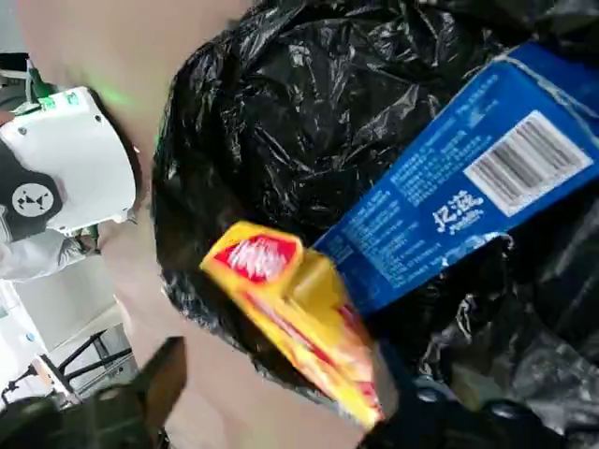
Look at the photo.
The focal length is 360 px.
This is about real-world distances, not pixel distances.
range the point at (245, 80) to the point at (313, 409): 37.0 centimetres
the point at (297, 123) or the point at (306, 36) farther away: The point at (297, 123)
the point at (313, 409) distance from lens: 43.5 centimetres
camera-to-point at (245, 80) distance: 27.2 centimetres
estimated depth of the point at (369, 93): 22.0 centimetres
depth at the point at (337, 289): 20.9 centimetres
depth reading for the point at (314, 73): 23.8 centimetres
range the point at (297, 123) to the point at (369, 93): 6.4 centimetres
